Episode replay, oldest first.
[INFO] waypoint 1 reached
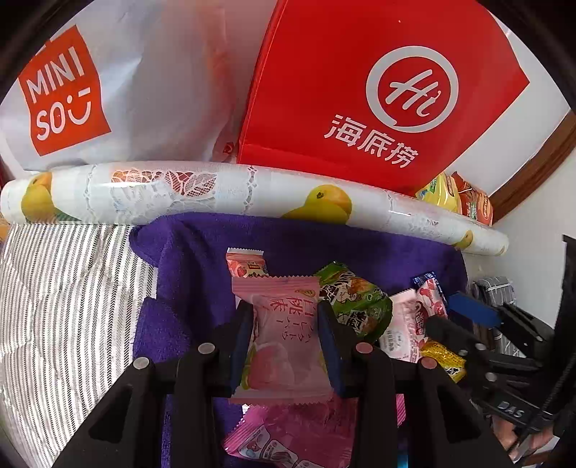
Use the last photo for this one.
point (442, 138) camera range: 6 in
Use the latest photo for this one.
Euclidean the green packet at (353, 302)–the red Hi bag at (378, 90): 6 in
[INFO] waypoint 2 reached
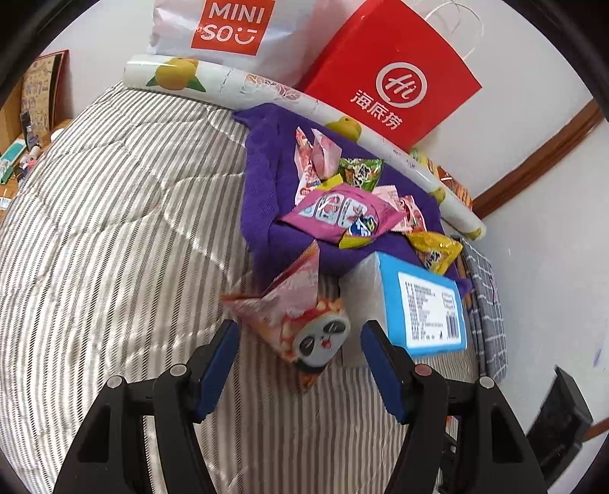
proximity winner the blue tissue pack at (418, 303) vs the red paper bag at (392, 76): the blue tissue pack
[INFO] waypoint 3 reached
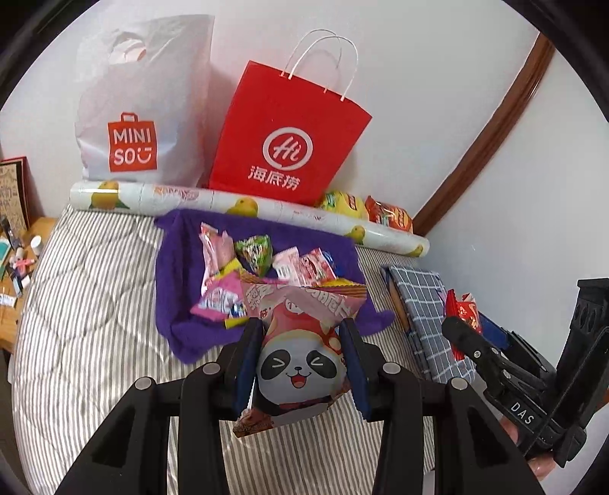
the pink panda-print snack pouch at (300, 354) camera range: 4 in
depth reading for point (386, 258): 23 in
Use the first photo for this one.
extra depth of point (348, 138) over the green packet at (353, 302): 1 in
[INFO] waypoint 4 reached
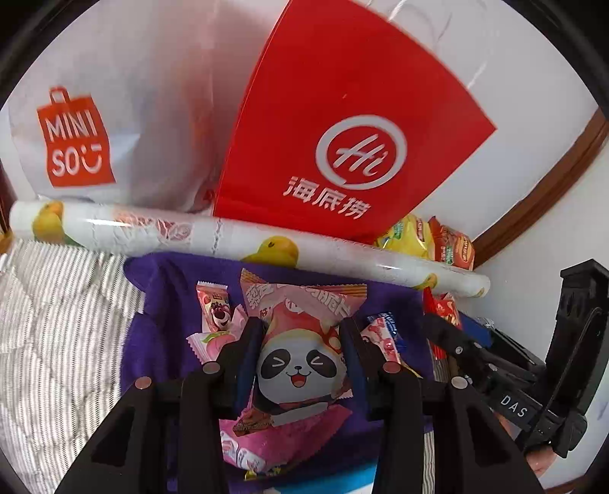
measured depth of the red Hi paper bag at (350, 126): 6 in
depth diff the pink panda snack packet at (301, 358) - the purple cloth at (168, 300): -3 in
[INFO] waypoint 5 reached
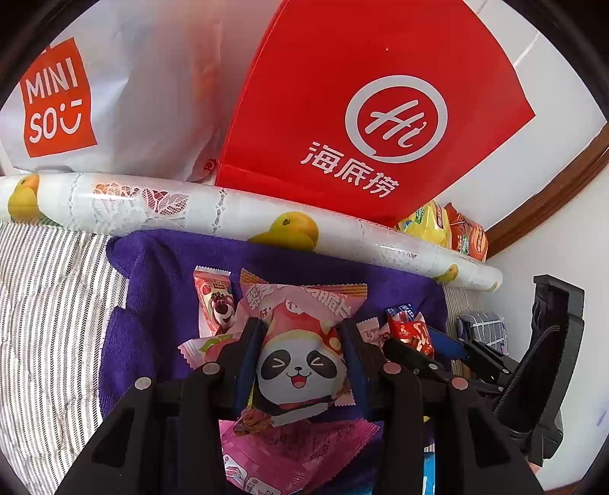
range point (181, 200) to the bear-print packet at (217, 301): 3 in
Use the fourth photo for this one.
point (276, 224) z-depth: 11 in
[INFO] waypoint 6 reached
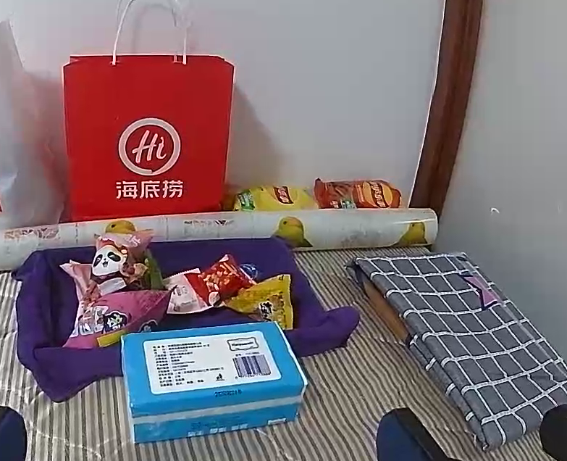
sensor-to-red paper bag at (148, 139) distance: 23 in
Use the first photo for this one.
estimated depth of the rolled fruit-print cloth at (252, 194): 6 in
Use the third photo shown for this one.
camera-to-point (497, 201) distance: 20 in
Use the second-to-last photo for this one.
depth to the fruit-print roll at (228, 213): 6 in
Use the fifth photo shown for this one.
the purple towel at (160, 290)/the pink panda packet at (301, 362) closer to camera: the pink panda packet
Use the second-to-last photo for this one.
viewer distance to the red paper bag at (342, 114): 6 in
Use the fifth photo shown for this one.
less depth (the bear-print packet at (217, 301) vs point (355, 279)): the bear-print packet at (217, 301)
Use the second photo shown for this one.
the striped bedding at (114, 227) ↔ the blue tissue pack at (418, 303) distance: 10 in
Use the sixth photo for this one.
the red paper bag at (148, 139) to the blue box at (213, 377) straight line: 14 in
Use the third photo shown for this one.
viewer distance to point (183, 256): 12 in
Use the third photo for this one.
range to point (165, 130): 10 in
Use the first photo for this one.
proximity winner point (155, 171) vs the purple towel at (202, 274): point (155, 171)
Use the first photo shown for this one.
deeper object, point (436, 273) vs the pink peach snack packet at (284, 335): point (436, 273)
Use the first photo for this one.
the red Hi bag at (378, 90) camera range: 5 in
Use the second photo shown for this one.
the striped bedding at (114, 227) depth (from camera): 5 in
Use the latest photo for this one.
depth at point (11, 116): 19 in
